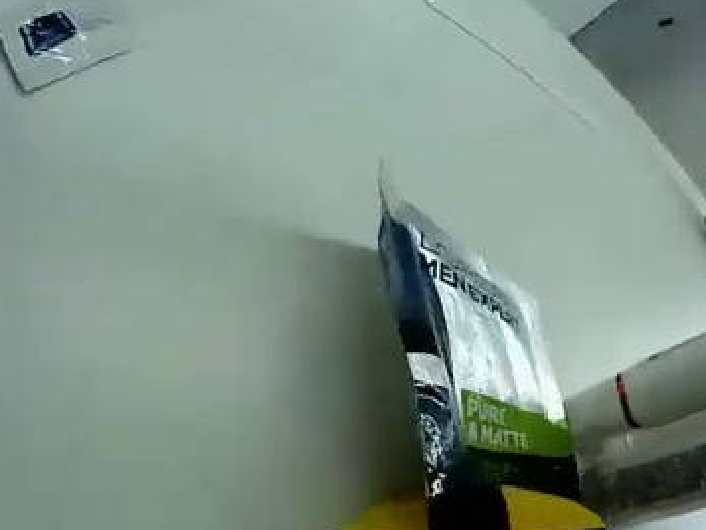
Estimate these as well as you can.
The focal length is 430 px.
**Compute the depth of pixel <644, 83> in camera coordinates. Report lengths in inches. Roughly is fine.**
95 in.

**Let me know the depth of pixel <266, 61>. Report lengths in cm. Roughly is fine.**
19 cm.

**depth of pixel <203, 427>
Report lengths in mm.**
99 mm.

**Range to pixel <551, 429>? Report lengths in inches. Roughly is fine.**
5 in.

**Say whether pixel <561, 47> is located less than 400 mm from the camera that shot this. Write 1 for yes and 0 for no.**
0

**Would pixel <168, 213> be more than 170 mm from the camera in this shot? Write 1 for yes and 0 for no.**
0

